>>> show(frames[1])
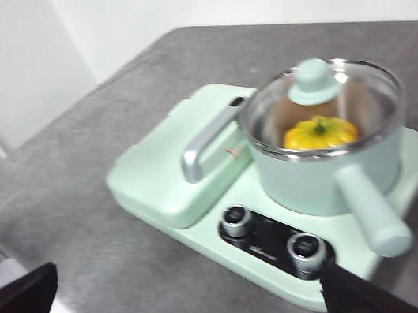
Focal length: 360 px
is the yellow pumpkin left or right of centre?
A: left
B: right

B: right

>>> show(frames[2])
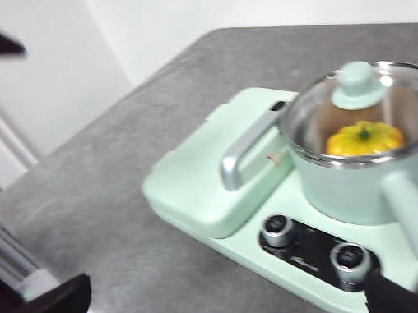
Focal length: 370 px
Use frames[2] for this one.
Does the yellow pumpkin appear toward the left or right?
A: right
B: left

A: right

